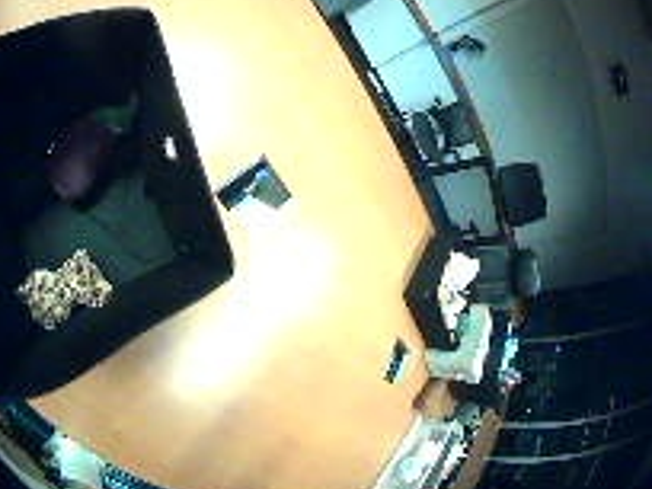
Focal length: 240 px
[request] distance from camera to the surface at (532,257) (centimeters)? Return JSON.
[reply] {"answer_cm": 132.8}
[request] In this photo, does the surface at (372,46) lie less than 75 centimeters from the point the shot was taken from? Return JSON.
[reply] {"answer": false}
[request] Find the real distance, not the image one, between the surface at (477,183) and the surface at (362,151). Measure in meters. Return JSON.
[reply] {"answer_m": 2.034}
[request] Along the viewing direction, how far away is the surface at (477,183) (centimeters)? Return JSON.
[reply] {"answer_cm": 219.5}
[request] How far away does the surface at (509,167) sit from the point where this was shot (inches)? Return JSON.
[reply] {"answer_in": 32.2}
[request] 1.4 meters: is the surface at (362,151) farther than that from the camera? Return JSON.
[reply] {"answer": false}
